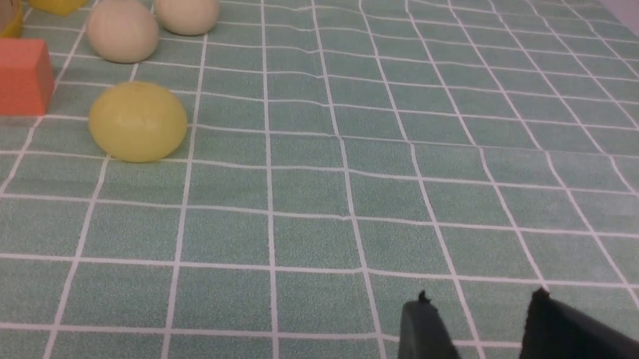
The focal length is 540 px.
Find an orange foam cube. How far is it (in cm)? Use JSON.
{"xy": [14, 68], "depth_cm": 32.5}
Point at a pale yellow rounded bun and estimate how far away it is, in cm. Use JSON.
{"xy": [123, 29], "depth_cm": 39.2}
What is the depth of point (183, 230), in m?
0.287
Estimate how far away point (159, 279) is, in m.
0.262
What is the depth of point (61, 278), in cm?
25.8
